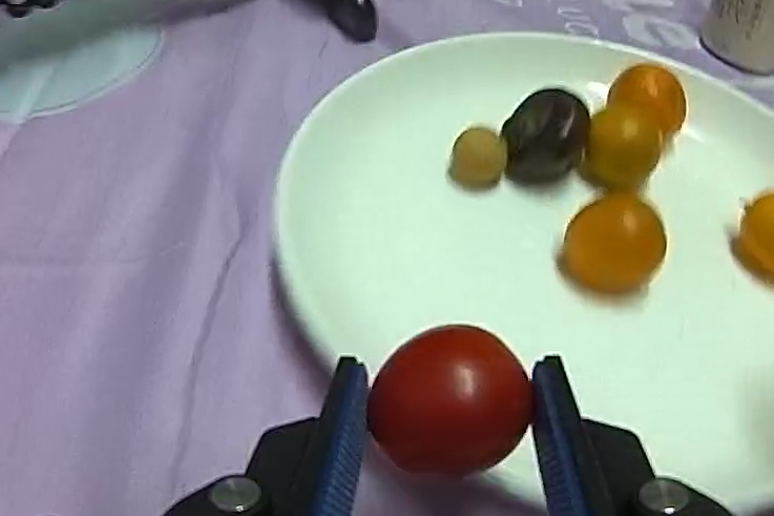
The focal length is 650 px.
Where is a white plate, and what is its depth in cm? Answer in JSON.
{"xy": [363, 258], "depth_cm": 23.8}
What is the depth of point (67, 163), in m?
0.28
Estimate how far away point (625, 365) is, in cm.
22.1
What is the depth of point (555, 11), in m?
0.44
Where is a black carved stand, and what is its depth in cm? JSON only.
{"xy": [27, 5], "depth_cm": 30.5}
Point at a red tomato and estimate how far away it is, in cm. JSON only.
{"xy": [450, 399], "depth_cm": 11.2}
